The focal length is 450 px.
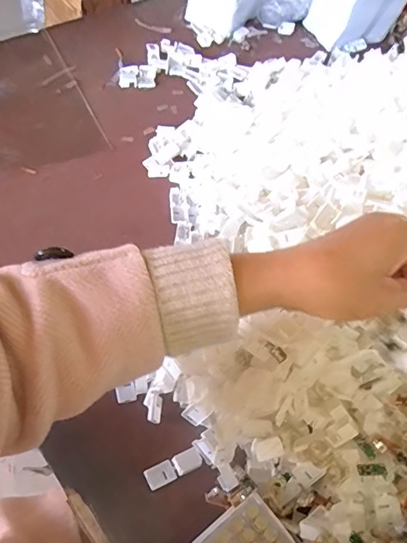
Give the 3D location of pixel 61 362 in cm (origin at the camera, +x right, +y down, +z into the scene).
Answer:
(-8.8, 5.7, 26.7)

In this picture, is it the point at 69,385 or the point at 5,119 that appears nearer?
the point at 69,385

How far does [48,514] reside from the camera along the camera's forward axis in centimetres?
49.8

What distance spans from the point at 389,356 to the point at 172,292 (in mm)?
199

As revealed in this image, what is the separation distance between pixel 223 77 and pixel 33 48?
308 mm

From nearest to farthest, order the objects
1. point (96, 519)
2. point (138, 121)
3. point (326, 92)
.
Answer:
1. point (96, 519)
2. point (326, 92)
3. point (138, 121)

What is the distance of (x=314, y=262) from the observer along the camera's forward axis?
0.29m

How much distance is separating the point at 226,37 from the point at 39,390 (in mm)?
764

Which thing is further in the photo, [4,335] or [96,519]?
[96,519]

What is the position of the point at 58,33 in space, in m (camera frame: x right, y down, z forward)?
(-0.248, -0.397, 0.783)

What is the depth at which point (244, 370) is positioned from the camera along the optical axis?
1.379ft

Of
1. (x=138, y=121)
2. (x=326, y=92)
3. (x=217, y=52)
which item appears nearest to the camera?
(x=326, y=92)

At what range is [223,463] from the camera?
0.41 metres

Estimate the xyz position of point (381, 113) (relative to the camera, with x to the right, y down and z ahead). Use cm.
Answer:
(18.6, -16.5, 52.9)

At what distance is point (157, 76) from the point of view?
2.493 feet

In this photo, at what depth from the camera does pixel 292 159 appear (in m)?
0.57

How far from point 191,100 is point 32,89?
0.25 metres

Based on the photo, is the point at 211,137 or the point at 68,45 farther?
the point at 68,45

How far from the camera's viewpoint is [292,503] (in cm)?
39.8

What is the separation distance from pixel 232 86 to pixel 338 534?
2.119 feet

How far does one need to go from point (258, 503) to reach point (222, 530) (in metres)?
0.04

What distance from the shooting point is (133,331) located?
10.92 inches

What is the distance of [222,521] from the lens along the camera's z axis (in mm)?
374
